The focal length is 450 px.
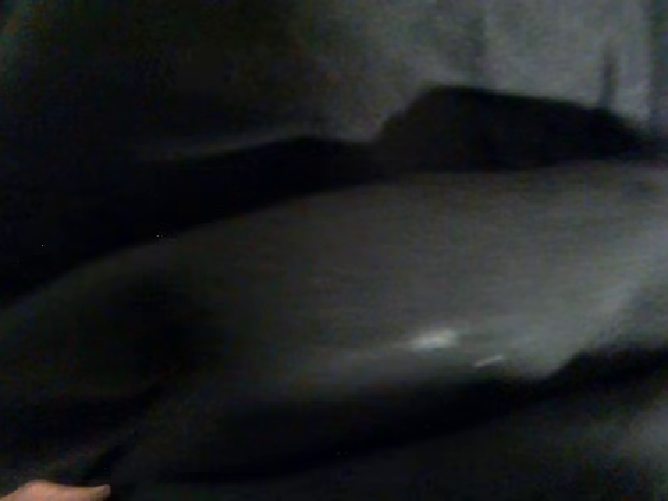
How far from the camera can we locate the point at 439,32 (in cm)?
11.3

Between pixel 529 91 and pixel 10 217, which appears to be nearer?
pixel 10 217

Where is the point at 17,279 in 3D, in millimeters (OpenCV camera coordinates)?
(-71, 6, 97)

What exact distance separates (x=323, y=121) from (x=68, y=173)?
60 millimetres

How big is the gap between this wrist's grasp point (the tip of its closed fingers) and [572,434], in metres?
0.070

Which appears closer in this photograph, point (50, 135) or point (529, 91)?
point (50, 135)

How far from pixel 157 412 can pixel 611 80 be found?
0.461 ft

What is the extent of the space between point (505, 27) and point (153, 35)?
86 millimetres

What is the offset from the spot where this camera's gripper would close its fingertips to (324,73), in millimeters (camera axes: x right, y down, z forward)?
(3, -76, 13)

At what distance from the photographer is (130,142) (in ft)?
0.333

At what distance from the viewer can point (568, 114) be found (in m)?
0.121

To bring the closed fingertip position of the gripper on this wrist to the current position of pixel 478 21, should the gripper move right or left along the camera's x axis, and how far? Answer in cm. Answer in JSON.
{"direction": "right", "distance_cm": 4.1}

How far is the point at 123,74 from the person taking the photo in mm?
100

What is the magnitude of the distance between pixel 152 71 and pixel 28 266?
0.052 meters

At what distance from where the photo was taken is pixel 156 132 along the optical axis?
0.103m

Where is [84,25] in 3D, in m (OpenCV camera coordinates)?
(-0.056, -0.051, 0.099)

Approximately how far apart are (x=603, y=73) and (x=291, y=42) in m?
0.083

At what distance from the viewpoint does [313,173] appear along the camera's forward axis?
11.0 cm

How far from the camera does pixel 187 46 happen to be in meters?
0.103

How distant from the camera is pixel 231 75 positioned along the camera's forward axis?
0.105 metres

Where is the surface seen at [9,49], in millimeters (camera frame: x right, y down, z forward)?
(-72, -45, 96)

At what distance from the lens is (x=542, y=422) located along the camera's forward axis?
117 mm
